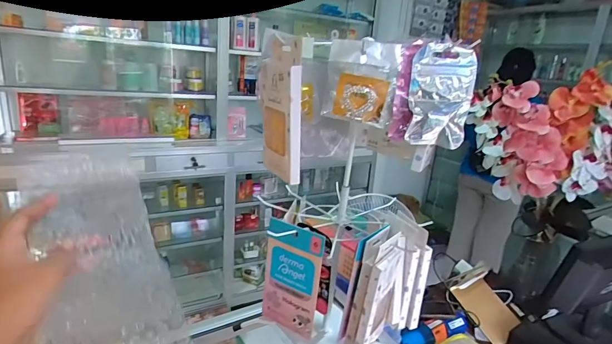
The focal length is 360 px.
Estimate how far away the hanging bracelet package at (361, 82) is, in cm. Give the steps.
Opposite edges: (368, 37), (353, 120)
Physical size ≈ 7.5 cm
Size in pixels = √((368 - 353)² + (120 - 37)²) = 84 px
Distance from the camera = focal length · physical size / size in pixels = 360 · 7.5 / 84 = 32.1 cm
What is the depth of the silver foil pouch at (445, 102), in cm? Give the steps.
Opposite edges: (448, 42), (434, 144)
Physical size ≈ 9.8 cm
Size in pixels = √((448 - 434)² + (144 - 42)²) = 103 px
Distance from the camera = focal length · physical size / size in pixels = 360 · 9.8 / 103 = 34.3 cm
